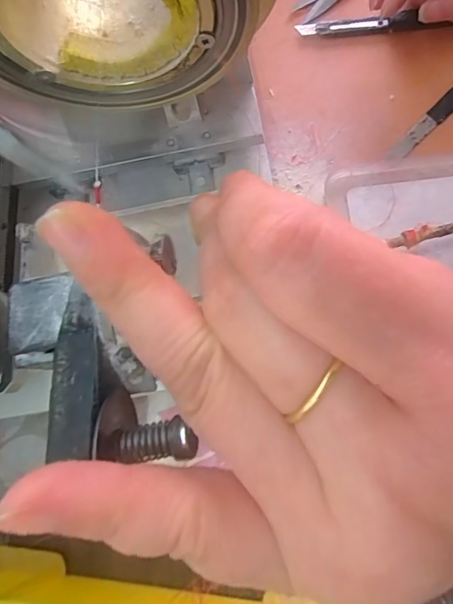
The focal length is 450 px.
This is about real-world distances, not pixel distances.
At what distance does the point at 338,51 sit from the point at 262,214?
238 mm

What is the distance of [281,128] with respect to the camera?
25.8 centimetres

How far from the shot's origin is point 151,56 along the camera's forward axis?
0.142 meters

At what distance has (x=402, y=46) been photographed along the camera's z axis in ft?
0.820

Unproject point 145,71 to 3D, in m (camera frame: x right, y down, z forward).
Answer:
(-0.030, -0.085, 0.148)

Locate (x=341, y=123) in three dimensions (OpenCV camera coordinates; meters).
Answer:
(0.071, -0.112, 0.252)

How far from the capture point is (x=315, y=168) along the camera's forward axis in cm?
25.1

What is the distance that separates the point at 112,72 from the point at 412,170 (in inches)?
6.83

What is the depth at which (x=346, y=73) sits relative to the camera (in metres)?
0.256

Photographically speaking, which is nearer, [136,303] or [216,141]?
[136,303]

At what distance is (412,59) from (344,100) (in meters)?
0.051

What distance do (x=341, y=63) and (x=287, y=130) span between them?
0.061 meters

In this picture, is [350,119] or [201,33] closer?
[201,33]

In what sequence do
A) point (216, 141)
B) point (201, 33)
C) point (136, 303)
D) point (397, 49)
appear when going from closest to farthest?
point (136, 303) → point (201, 33) → point (216, 141) → point (397, 49)

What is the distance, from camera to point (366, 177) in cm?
24.4

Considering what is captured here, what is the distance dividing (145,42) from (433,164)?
0.577ft

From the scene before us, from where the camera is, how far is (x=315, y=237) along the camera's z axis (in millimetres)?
80

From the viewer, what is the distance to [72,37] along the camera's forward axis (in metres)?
0.142

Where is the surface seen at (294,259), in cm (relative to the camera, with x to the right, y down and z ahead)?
(1.2, -0.9, 8.0)

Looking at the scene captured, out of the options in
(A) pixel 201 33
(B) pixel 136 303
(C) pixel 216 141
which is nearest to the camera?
(B) pixel 136 303

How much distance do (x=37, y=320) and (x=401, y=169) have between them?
0.663ft

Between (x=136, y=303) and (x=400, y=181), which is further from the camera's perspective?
(x=400, y=181)

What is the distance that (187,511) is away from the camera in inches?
4.05
